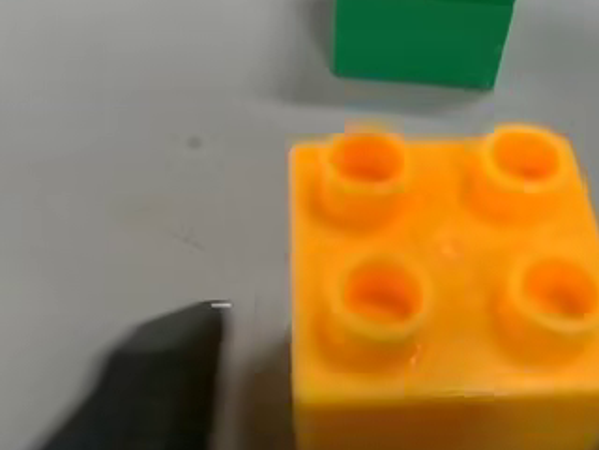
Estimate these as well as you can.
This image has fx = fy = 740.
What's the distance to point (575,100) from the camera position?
~0.135 m
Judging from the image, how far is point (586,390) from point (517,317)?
~0.009 m
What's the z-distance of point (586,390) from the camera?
~0.065 m
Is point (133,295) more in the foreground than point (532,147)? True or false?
false
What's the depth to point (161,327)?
~0.096 m
